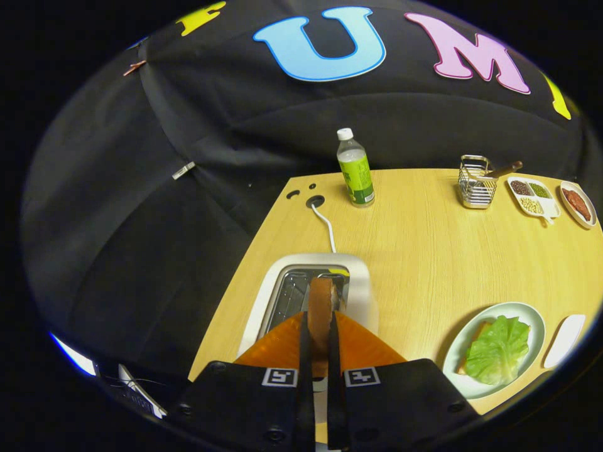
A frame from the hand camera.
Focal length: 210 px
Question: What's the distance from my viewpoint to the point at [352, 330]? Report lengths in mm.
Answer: 109 millimeters

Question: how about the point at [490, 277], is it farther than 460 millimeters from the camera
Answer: no

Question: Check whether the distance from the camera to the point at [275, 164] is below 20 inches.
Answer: no

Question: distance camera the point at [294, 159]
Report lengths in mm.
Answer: 664 millimeters

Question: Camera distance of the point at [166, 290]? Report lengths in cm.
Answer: 60.2 centimeters

